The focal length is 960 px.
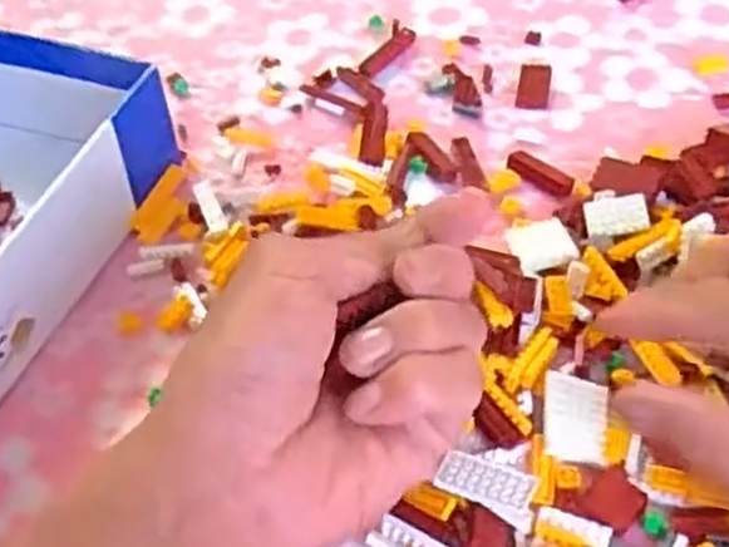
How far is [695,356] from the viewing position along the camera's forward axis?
1.167 feet

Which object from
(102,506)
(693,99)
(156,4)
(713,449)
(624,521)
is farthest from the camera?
(156,4)

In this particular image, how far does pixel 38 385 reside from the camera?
377 mm

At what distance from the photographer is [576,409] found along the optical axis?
1.145 feet

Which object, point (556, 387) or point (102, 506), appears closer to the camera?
point (102, 506)

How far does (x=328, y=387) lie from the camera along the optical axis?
0.951 ft

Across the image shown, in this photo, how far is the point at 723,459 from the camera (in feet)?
0.93

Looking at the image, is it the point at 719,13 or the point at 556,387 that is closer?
the point at 556,387

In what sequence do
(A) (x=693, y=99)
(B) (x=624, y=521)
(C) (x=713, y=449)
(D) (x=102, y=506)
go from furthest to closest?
1. (A) (x=693, y=99)
2. (B) (x=624, y=521)
3. (C) (x=713, y=449)
4. (D) (x=102, y=506)

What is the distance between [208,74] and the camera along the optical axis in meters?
0.53

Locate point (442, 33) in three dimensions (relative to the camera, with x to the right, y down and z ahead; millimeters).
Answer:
(43, -134, 539)

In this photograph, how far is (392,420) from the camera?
28.8 cm

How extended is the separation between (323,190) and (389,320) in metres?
0.16

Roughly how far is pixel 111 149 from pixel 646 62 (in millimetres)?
278

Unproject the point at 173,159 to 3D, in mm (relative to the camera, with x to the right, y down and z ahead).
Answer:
(-91, -54, 458)

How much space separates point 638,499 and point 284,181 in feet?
0.72

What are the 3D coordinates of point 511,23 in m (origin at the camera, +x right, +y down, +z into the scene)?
(0.082, -0.140, 0.540)

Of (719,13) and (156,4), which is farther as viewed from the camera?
(156,4)

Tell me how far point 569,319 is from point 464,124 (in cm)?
13.9

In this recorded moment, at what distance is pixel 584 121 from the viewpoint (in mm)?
476

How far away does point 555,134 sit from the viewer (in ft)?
1.54

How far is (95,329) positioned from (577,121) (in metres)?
0.25

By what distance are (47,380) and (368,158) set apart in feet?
0.58
